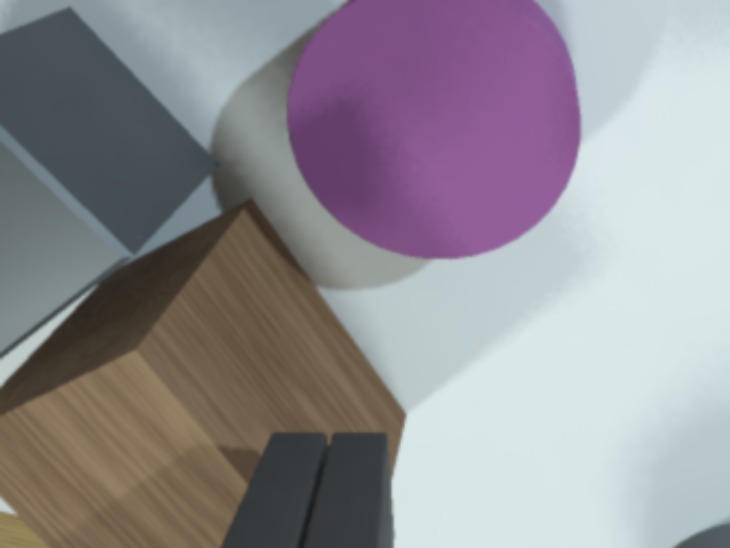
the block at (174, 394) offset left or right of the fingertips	33 millimeters left
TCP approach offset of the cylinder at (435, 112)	58 millimeters
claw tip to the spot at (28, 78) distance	102 millimeters
